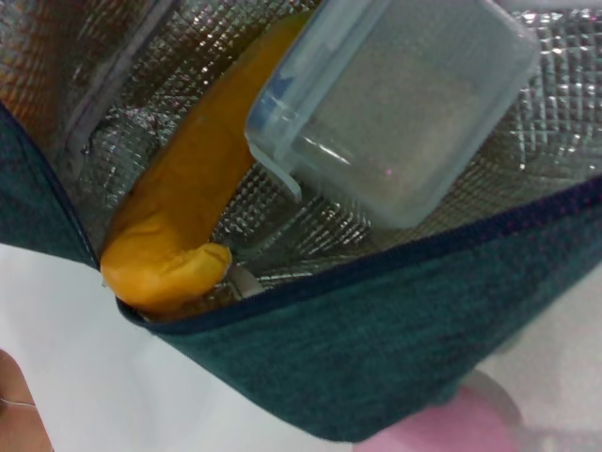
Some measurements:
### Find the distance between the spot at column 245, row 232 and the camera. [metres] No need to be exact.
Depth: 0.29 m.

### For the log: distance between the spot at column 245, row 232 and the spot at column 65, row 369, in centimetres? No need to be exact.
Straight line: 16 cm.

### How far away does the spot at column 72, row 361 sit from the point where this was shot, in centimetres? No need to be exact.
It's about 36 cm away.

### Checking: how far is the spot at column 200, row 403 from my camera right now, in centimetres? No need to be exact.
Approximately 32 cm.

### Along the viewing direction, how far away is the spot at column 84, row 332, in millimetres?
Estimated at 356 mm.

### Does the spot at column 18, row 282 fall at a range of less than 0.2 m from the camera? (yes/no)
no

